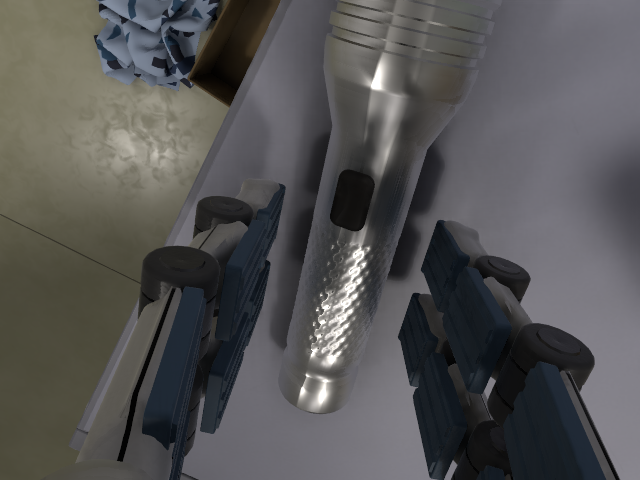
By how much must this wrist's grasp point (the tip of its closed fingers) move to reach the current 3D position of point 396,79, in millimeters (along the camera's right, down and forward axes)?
(11, -56, -28)

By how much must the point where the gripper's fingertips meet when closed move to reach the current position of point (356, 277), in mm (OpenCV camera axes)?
(4, -4, 7)

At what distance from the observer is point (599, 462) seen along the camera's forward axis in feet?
0.230

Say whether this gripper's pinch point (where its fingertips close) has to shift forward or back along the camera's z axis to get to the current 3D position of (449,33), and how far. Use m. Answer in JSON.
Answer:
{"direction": "back", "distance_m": 0.031}

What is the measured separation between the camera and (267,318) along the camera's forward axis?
0.200 metres

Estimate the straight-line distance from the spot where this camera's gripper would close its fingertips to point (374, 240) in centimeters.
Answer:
1.9

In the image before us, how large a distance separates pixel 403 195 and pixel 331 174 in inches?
0.89

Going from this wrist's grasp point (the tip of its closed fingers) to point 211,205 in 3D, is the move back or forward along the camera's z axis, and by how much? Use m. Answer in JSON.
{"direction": "back", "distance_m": 0.024}

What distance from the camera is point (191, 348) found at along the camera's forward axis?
7.6cm

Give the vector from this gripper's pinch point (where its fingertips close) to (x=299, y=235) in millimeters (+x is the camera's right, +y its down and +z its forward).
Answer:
(-16, -18, 37)

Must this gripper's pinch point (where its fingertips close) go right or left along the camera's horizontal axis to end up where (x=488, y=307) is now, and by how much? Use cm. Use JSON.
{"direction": "right", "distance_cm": 3.0}

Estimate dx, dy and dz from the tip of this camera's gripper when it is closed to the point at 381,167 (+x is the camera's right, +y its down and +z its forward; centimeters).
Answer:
(1.0, -3.7, -1.1)

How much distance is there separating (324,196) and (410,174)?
0.089 feet

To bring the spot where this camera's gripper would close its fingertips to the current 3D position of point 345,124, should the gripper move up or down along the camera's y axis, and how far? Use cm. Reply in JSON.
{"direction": "up", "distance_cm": 4.9}

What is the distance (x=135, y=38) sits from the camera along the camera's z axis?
0.811 meters

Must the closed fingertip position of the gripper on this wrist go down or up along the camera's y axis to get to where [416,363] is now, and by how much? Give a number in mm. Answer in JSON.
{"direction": "down", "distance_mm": 22}

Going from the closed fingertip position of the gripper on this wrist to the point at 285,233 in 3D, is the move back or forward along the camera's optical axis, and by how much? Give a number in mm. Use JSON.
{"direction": "forward", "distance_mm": 37}

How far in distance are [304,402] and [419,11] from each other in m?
0.135

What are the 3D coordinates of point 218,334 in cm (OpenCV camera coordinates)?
(-2.2, 2.1, 10.6)

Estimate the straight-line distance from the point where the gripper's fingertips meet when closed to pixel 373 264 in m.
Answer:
0.014
